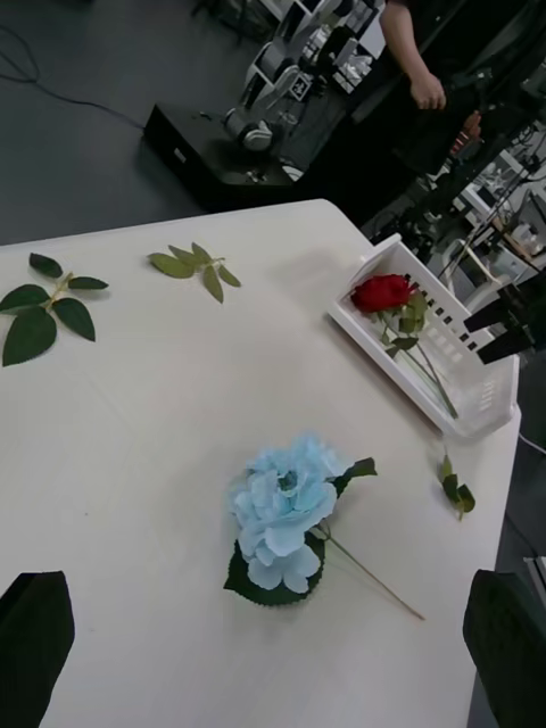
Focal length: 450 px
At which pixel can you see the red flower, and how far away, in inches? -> (382, 292), 33.3 inches
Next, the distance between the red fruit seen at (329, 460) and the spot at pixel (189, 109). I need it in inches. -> I can't answer that: there isn't a red fruit in the photo.
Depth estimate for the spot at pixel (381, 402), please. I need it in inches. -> 29.4 inches
